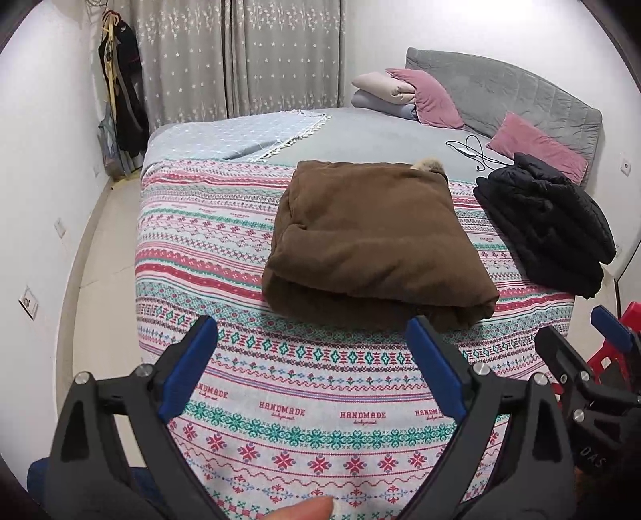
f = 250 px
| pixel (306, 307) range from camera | 24.1 centimetres |
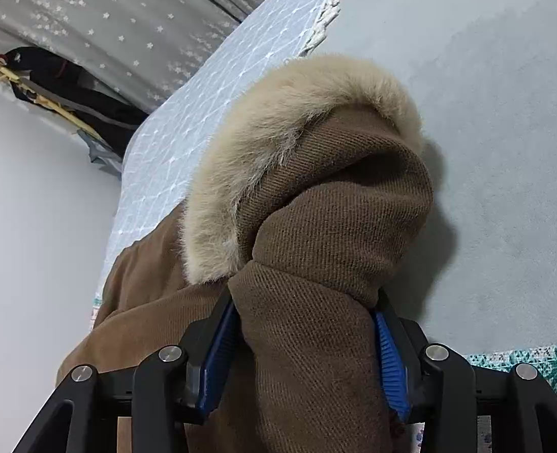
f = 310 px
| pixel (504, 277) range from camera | 10.2 centimetres |
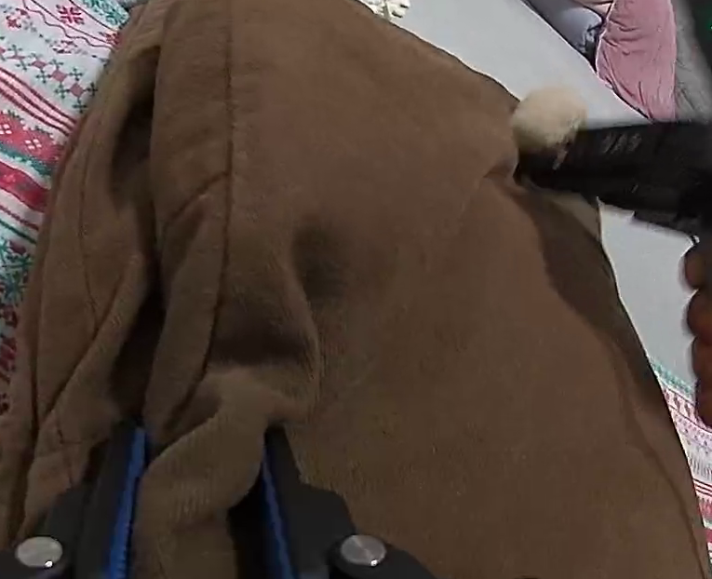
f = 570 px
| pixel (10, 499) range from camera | 10.5 centimetres |
